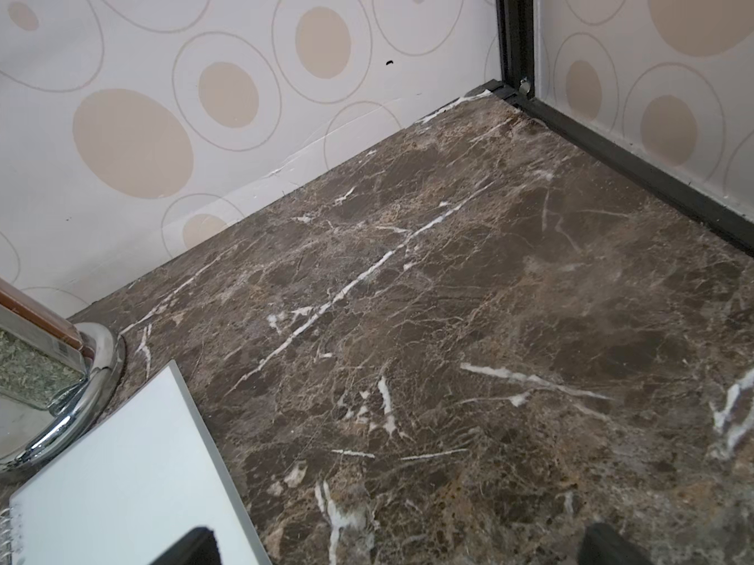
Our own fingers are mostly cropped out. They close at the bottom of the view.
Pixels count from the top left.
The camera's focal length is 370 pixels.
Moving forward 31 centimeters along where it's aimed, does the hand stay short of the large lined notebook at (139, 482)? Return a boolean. False
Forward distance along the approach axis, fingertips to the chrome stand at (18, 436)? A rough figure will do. 18 centimeters
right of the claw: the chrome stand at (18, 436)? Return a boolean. False
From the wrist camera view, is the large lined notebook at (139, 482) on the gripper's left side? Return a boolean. True
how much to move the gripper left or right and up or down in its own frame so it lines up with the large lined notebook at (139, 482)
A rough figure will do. 19 centimeters left, 12 centimeters down
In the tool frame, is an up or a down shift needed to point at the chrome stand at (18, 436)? Down
